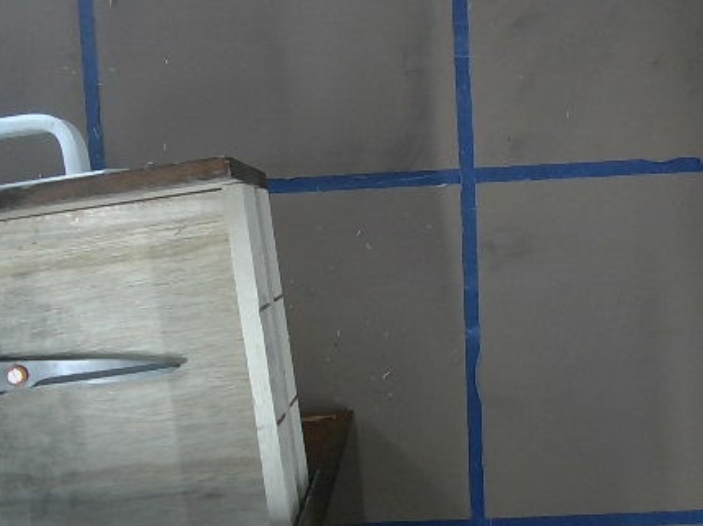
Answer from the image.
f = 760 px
### Am I right that pixel [120, 302] is closer to the camera than pixel [380, 204], or not? Return a boolean.
True

### nearer the camera? pixel [323, 40] or pixel [241, 292]
pixel [241, 292]

### Checking: how far is pixel [554, 174] from my camera right now (inches)? Roughly is fine. Digits only.
19

### What's the distance from my viewpoint to pixel [192, 5] (inches)? Roughly is fine. Digits only.
20

### How far is pixel [410, 443] from where the picture was taken (inches)? Roughly is fine. Digits only.
20

### What is the true 3D distance from pixel [241, 292] to pixel [192, 5] (inches)? Roughly is fine. Digits only.
10

